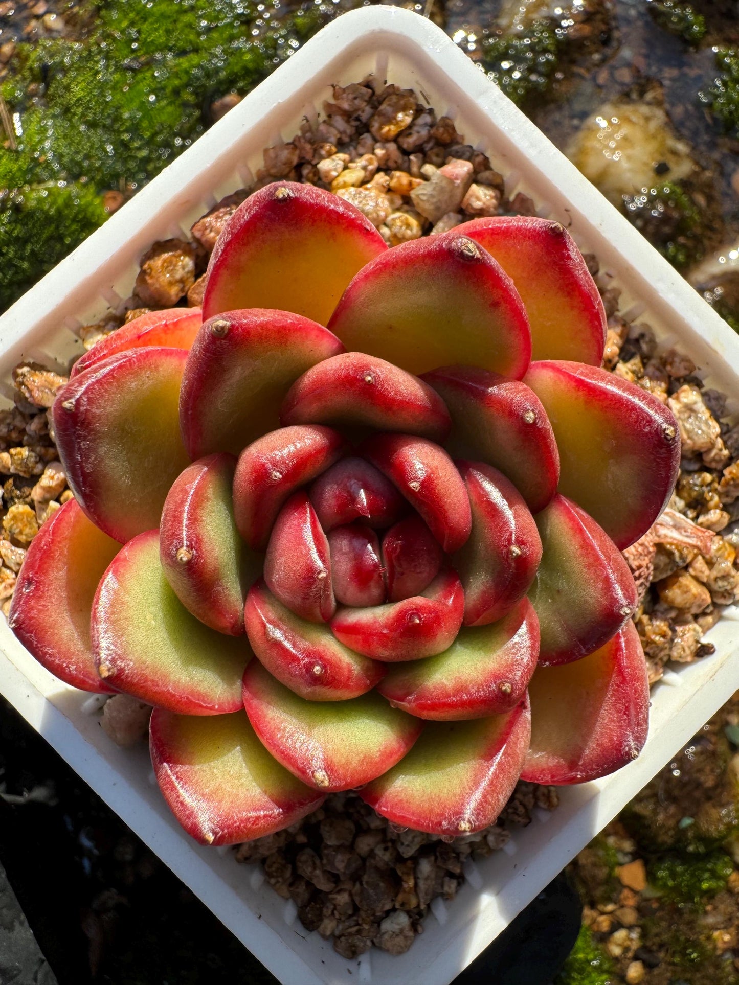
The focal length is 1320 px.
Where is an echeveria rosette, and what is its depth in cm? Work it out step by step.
Pixel: (356, 522)
Edges: (154, 763), (587, 271)
Size in the image = sqrt((587 - 154)^2 + (763 - 271)^2) = 655 px
True size: about 6.7 cm
Depth = focal length * true size / size in the image = 1320 * 6.7 / 655 = 13.5 cm
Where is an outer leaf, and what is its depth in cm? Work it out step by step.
Pixel: (437, 310)
Edges: (342, 297), (527, 321)
Size in the image = sqrt((527 - 342)^2 + (321 - 297)^2) = 187 px
True size: about 1.9 cm
Depth = focal length * true size / size in the image = 1320 * 1.9 / 187 = 13.4 cm
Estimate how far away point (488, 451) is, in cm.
13.6
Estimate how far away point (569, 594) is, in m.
0.136
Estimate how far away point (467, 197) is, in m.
0.178
